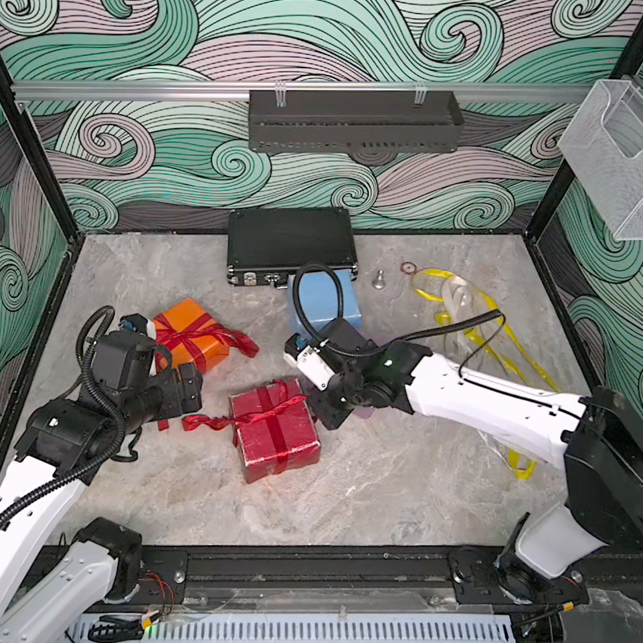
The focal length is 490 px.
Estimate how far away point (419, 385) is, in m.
0.565
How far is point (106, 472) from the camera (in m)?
0.859
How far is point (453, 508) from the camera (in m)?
0.820
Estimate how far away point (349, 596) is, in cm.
73.6
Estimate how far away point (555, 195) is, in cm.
116.6
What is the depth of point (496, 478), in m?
0.844
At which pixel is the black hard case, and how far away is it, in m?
(277, 245), 1.161 m
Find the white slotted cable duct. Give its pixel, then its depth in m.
(421, 629), 0.708 m
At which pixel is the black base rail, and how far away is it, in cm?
(195, 566), 76.9 cm
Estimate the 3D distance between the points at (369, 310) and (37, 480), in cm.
76.4
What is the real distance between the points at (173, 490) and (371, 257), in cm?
67.9
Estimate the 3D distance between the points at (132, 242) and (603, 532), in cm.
107.2
